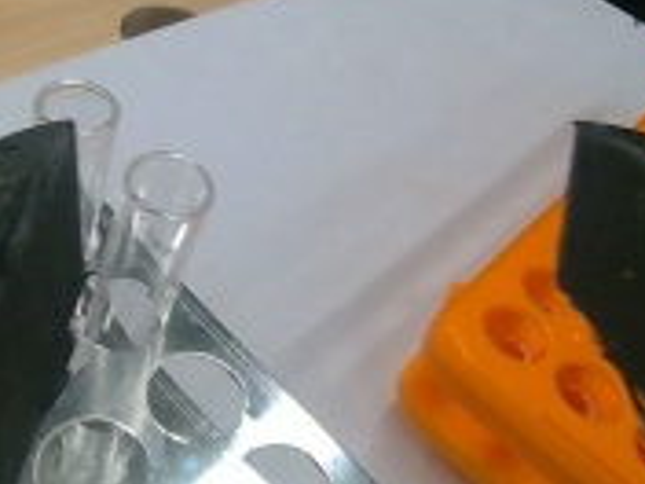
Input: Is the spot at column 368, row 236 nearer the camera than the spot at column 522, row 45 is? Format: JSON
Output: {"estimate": true}
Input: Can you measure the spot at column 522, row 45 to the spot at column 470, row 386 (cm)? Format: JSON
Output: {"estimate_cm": 27.0}
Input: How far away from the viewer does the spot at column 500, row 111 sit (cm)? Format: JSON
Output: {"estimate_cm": 38.0}
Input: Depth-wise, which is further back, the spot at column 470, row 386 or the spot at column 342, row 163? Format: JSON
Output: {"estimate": "spot at column 342, row 163"}
